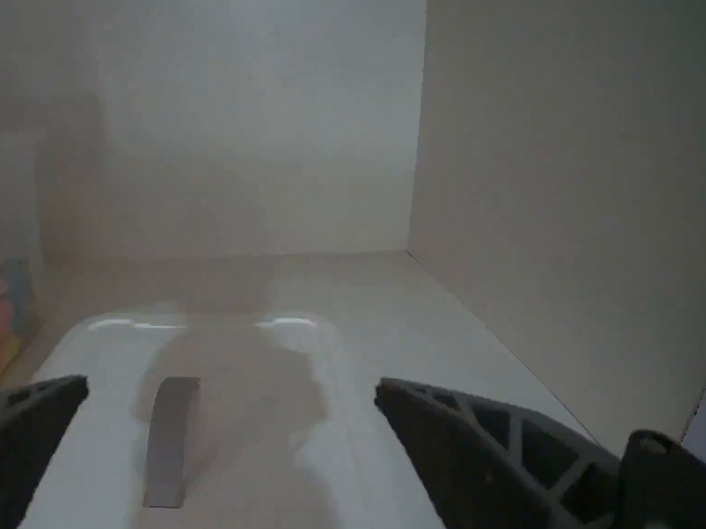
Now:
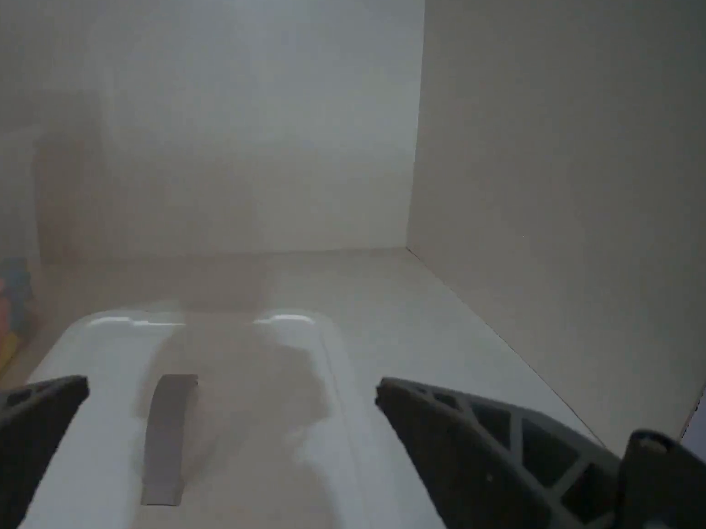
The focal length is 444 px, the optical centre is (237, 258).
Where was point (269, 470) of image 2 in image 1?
[270, 472]
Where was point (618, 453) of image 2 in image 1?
[618, 454]
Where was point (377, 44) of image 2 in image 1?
[378, 48]
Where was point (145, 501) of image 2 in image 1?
[147, 503]
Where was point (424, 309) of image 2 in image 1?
[424, 312]
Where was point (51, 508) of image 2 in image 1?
[52, 509]
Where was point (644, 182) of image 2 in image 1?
[643, 186]
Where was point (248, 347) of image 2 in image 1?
[250, 349]
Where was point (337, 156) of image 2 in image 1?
[338, 160]
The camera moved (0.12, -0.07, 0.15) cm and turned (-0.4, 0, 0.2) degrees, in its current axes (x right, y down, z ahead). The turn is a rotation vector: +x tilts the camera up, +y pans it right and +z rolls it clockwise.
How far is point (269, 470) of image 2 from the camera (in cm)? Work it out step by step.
Same point in image 1: (270, 472)
Lens distortion: small
Without the rotation = (270, 472) rotated by (0.4, 0, -0.2) degrees = (271, 468)
Shift in x = 271 - 269 = 2 px, too small to triangulate
Estimated depth ≈ 30.0 cm
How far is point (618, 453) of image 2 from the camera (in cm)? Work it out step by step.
Same point in image 1: (618, 454)
Lens distortion: too large to triangulate
Estimated depth ≈ 29.3 cm
